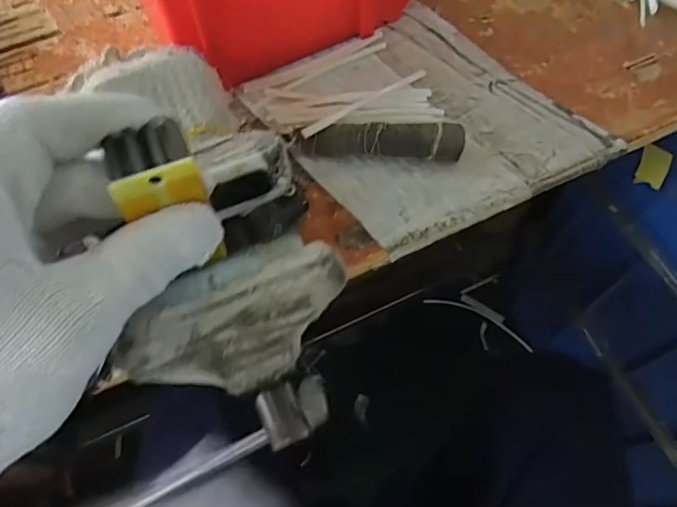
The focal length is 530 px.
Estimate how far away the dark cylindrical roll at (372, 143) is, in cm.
40.8
